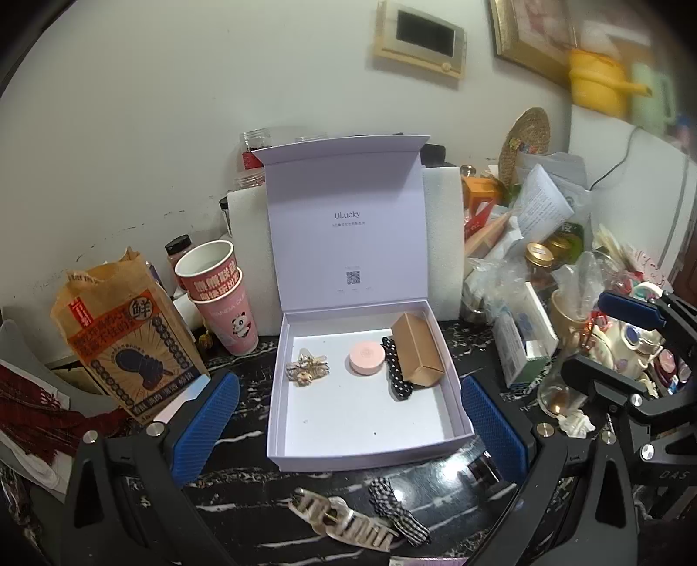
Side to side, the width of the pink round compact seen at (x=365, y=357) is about 5.2 cm.
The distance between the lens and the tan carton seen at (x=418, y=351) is 33.1 cm.
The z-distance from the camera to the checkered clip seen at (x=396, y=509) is 20.3 cm.
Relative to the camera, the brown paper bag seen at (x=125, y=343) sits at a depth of 25.0 cm.
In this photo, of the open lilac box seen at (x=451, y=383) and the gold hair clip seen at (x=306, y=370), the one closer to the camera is the open lilac box.
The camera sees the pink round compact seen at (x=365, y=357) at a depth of 37.1 cm.
